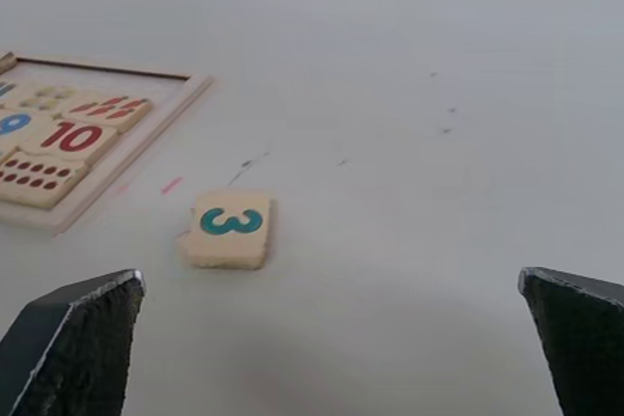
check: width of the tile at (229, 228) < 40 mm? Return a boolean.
true
